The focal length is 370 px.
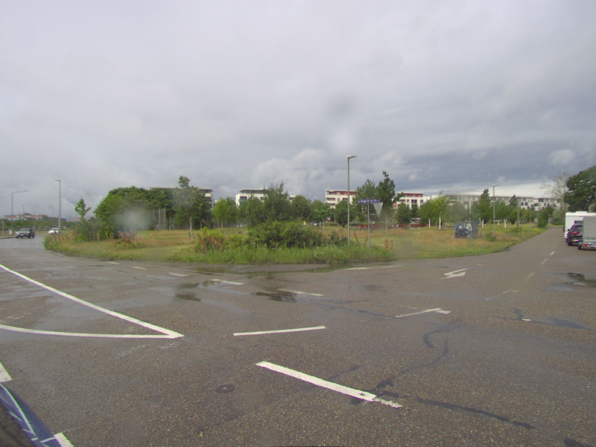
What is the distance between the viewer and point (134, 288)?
1067 cm

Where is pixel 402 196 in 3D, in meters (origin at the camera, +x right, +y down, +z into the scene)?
(10.66, -2.72, 37.38)

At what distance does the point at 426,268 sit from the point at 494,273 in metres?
3.10

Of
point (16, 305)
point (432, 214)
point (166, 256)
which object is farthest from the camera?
point (432, 214)

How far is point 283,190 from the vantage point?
73.2ft

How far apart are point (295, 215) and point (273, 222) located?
6.87ft

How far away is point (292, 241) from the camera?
19400mm

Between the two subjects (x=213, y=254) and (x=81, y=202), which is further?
(x=81, y=202)

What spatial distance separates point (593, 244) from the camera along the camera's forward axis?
22038 millimetres

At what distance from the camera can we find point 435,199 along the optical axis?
204 feet

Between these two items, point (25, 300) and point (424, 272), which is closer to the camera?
point (25, 300)

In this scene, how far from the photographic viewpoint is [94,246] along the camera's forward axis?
29.6 m

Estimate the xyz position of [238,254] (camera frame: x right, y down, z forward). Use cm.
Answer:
(-297, 151, 1878)

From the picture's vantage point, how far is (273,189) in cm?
2213

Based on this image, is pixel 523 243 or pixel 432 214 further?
pixel 432 214

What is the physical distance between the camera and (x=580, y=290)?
884 cm

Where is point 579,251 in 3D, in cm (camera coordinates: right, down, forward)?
(1768, 172, 2263)

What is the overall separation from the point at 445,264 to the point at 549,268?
3.89 metres

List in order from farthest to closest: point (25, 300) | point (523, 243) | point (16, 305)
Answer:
point (523, 243)
point (25, 300)
point (16, 305)

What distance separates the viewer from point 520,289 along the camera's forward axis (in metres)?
8.99

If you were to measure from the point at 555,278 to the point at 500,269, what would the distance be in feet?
7.65

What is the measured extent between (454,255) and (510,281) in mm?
11493

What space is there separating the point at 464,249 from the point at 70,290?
23697 millimetres
